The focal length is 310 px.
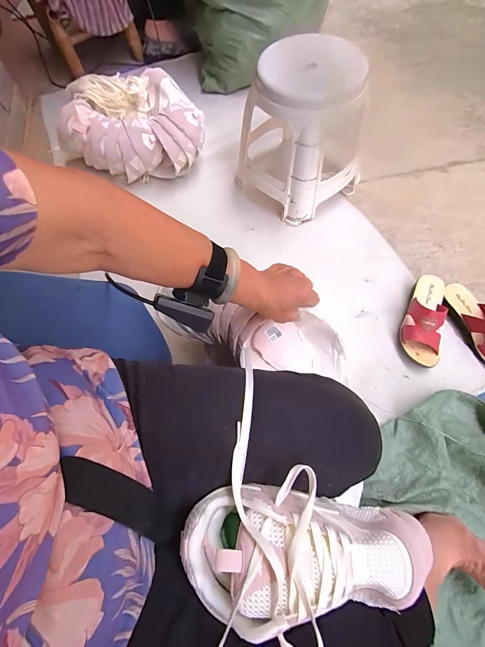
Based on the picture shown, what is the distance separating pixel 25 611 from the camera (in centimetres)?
17.6

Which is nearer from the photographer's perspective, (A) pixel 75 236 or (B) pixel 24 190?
(B) pixel 24 190

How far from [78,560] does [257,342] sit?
36.4cm

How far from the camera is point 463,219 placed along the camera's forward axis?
848 mm

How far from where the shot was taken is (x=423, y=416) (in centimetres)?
61.4

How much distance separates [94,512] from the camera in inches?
8.90

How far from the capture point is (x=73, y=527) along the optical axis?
0.213 metres

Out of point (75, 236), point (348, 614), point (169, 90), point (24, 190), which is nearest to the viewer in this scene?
point (24, 190)

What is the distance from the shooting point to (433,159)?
106.0cm

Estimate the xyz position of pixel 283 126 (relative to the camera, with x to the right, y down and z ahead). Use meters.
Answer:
(0.129, -0.624, 0.974)

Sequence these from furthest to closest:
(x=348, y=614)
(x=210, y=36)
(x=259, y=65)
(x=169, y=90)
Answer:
(x=210, y=36) → (x=169, y=90) → (x=259, y=65) → (x=348, y=614)

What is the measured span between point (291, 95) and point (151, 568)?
32.26 inches

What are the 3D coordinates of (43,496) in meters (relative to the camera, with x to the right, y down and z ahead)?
(-0.113, 0.098, 0.175)

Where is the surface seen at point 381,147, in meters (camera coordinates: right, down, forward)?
(0.507, -0.642, 1.122)

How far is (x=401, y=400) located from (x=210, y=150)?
933mm

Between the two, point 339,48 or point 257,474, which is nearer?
point 257,474

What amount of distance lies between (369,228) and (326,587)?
80.9 cm

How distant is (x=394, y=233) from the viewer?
0.852m

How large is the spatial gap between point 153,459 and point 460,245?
91.3cm

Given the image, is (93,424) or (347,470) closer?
(93,424)

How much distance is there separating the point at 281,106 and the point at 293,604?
810mm

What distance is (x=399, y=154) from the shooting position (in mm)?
1108

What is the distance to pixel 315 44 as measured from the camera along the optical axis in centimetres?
69.9
